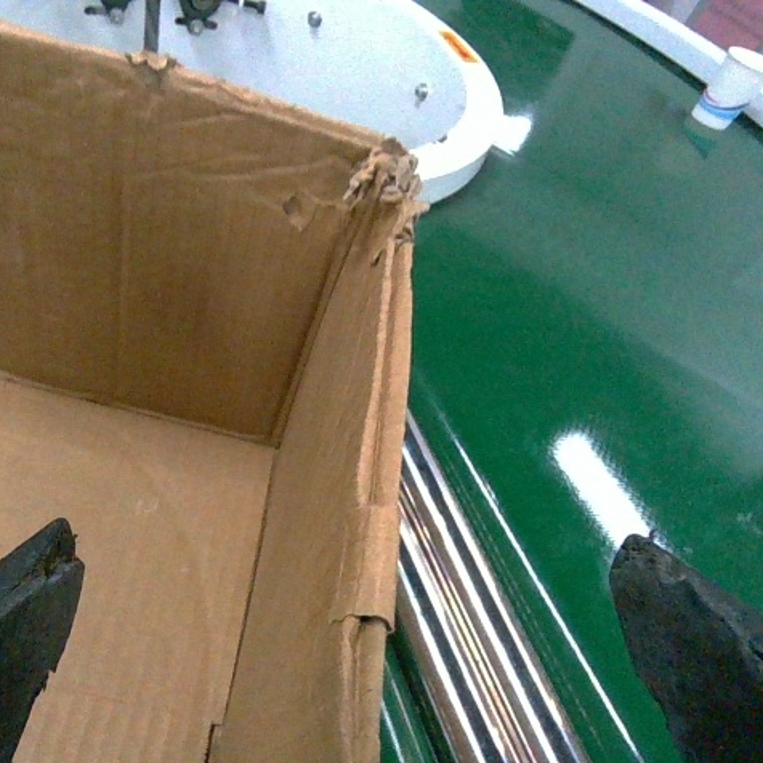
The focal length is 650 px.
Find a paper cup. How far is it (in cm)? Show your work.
Position in the image: (736, 88)
Edge pixels: (712, 77), (750, 101)
Size in pixels = sqrt((750 - 712)**2 + (101 - 77)**2) = 45 px
Actual size ~ 6.1 cm
Distance from the camera = focal length * actual size / size in pixels = 650 * 6.1 / 45 = 88.1 cm
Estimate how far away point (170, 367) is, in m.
0.336
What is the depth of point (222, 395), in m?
0.347
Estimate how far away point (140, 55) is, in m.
0.224
